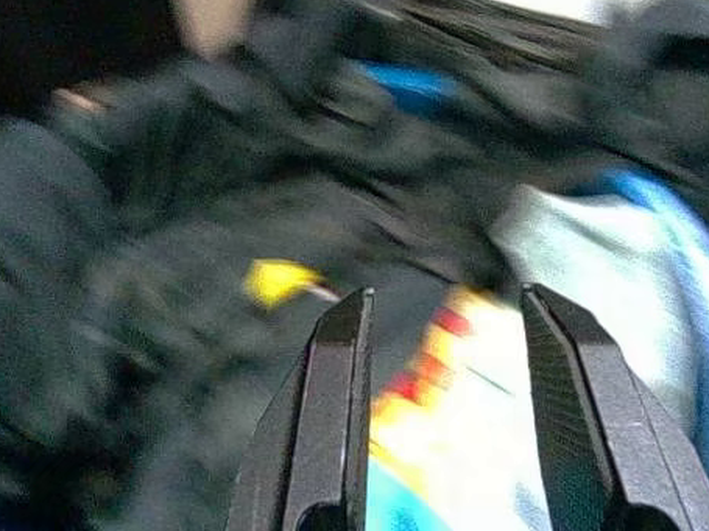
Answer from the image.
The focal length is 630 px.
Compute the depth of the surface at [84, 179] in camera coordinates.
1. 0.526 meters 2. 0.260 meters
2

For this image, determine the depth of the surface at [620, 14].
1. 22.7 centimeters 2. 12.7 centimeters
1

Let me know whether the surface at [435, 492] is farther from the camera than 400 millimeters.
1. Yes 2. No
2

